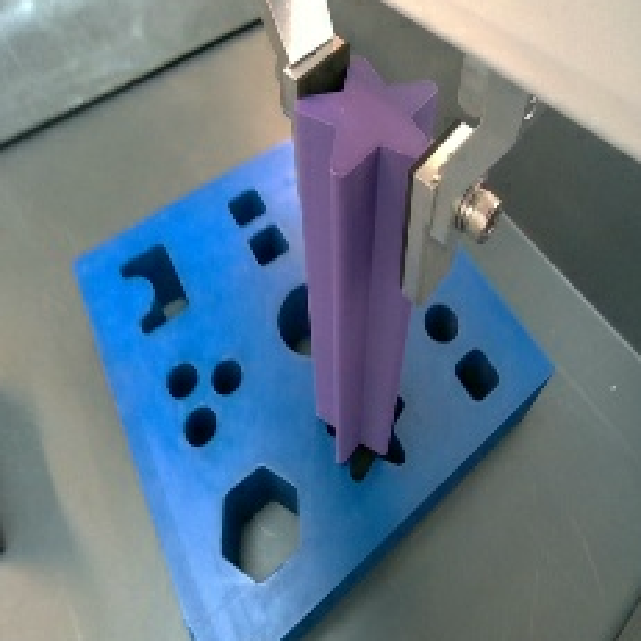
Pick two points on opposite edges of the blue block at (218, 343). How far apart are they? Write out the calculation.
Actual size ≈ 23.8 cm
Endpoints: (116, 238), (403, 532)
Size in the image = √((403 − 116)² + (532 − 238)²) = 411 px
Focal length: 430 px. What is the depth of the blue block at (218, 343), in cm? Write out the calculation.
Depth = focal length × actual size ÷ size in the image = 430 × 23.8 ÷ 411 = 24.9 cm
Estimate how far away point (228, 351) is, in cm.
26.4
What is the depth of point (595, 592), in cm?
25.6
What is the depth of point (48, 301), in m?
0.33
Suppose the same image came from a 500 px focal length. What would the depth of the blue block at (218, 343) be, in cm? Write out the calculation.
Depth = focal length × actual size ÷ size in the image = 500 × 23.8 ÷ 411 = 29.0 cm
